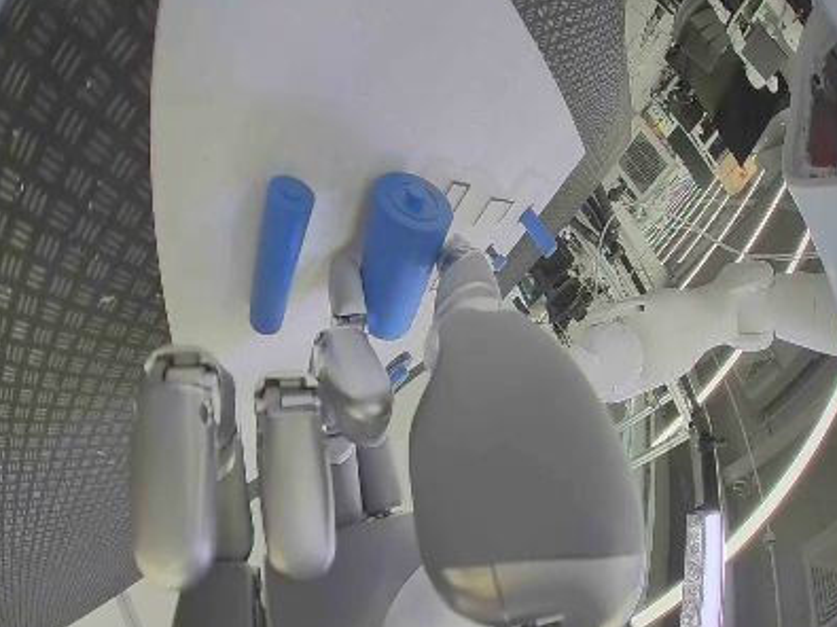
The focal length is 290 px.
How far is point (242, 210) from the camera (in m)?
0.076
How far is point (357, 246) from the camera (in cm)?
13.1
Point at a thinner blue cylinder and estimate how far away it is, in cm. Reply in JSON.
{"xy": [282, 253], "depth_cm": 7.8}
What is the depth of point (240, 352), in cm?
12.6
